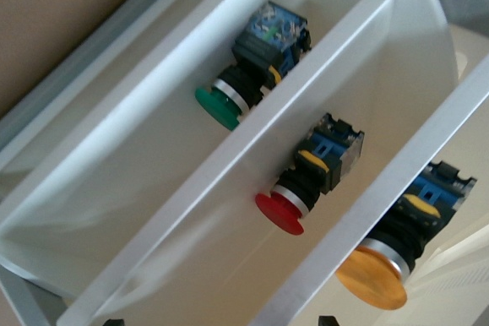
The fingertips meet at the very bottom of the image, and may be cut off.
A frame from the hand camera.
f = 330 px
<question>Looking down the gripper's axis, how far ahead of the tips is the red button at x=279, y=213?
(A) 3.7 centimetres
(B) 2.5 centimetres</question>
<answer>(A)</answer>
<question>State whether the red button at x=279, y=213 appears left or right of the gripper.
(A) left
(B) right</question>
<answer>(B)</answer>
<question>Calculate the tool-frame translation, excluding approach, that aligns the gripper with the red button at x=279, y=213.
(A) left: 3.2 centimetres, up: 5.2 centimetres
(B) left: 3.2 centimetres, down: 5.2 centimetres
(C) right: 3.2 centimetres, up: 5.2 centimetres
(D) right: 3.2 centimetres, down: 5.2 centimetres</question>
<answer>(C)</answer>
